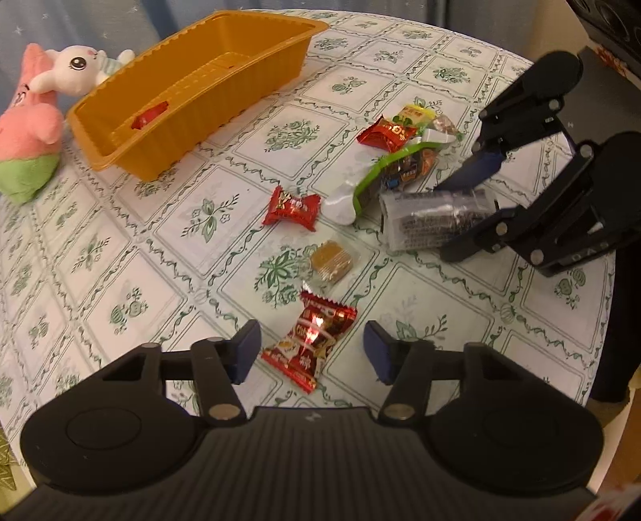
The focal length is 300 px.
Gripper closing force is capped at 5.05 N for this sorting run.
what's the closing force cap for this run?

5.05 N

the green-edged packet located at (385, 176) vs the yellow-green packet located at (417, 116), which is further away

the yellow-green packet

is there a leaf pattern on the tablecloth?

Yes, green leaves

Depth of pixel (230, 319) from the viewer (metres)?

0.180 meters

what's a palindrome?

A palindrome is a word or phrase that reads the same forwards and backwards.

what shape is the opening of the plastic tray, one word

Rectangular

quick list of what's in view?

An orange tray, wrapped sweets and packets, soft toys, a patterned tablecloth and black robot grippers.

